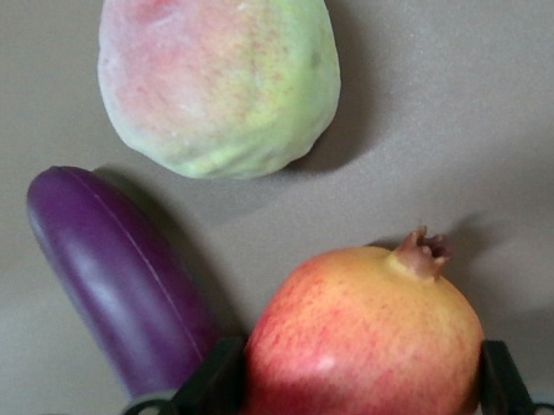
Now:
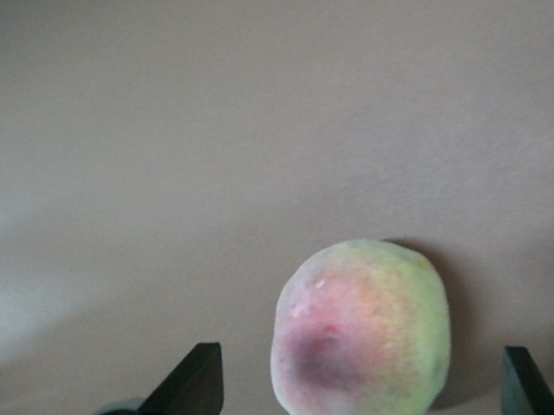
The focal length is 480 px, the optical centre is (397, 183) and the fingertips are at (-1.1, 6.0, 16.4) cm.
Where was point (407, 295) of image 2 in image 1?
out of view
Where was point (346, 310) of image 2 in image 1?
out of view
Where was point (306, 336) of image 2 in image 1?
[131, 15]
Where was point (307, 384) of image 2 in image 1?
[140, 75]
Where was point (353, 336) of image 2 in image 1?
[194, 0]
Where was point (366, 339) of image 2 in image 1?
[211, 1]
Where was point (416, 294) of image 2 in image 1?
out of view
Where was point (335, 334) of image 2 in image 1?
[170, 3]
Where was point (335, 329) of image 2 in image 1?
out of view
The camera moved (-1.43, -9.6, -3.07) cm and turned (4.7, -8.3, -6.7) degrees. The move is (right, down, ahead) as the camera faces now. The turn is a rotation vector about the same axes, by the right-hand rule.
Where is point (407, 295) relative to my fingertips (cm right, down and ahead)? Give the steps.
Match in image 1: out of view, so can't triangulate
Depth ≈ 17.4 cm
Right of the camera = (x − centre x) × depth / focal length = (407 − 397) × 17.4 / 480 = 0.4 cm
Down from the camera = (y − centre y) × depth / focal length = (295 − 183) × 17.4 / 480 = 4.1 cm
Offset = (right, down, depth) − fingertips = (0.4, 4.1, 17.4) − (-1.1, 6.0, 16.4) = (1.5, -1.9, 1.0) cm
Between the fingers? maybe
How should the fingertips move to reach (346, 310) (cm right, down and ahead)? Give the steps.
Match in image 1: out of view, so can't triangulate
Depth ≈ 16.9 cm
Right of the camera = (x − centre x) × depth / focal length = (346 − 397) × 16.9 / 480 = -1.8 cm
Down from the camera = (y − centre y) × depth / focal length = (310 − 183) × 16.9 / 480 = 4.5 cm
Offset = (right, down, depth) − fingertips = (-1.8, 4.5, 16.9) − (-1.1, 6.0, 16.4) = (-0.7, -1.5, 0.5) cm
Between the fingers? maybe
